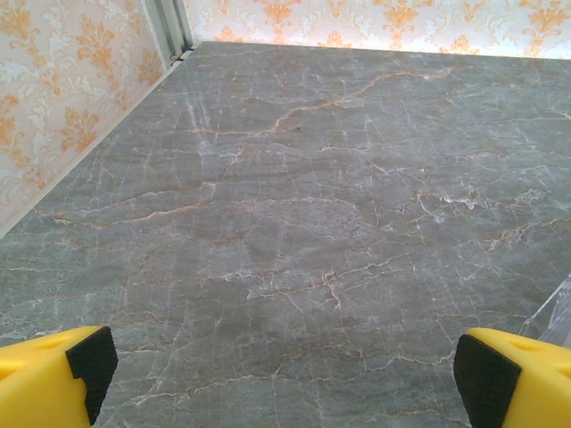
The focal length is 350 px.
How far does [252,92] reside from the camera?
0.343 metres

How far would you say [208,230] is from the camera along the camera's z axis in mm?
229

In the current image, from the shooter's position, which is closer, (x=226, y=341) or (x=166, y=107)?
(x=226, y=341)

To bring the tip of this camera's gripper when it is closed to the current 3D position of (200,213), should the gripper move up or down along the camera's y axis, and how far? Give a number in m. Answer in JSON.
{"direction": "up", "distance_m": 0.036}

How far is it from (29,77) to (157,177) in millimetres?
172

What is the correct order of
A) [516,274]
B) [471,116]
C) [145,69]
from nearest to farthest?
1. [516,274]
2. [471,116]
3. [145,69]

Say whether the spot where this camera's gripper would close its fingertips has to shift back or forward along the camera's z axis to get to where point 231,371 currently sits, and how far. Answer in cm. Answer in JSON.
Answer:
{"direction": "forward", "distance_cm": 7.5}

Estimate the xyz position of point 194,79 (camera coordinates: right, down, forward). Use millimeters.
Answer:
(-93, -143, 371)

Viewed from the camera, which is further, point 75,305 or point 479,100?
point 479,100

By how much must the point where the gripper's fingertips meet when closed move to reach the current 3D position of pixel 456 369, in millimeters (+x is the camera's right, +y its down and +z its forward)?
(47, 8, 1)

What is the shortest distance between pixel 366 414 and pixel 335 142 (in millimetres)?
193

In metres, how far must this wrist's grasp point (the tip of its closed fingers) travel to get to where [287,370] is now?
0.083

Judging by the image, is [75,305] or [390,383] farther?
[75,305]

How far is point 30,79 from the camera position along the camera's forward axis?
318 mm

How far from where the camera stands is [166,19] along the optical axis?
1.459ft

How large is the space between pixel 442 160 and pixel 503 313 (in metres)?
0.119

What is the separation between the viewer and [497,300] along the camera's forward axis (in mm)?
180

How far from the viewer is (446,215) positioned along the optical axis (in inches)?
8.67

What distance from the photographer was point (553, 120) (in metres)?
0.274

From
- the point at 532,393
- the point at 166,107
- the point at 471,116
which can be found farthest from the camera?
the point at 166,107

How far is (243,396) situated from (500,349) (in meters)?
0.119

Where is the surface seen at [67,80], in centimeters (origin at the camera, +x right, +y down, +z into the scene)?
(-21.7, -13.6, 35.2)

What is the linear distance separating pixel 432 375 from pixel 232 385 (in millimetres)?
92

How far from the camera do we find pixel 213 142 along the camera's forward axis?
11.55 inches

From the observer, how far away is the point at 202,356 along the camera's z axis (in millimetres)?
174

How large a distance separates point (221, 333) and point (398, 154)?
0.179 m

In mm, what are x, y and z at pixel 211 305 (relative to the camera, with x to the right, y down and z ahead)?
(-38, 50, 193)
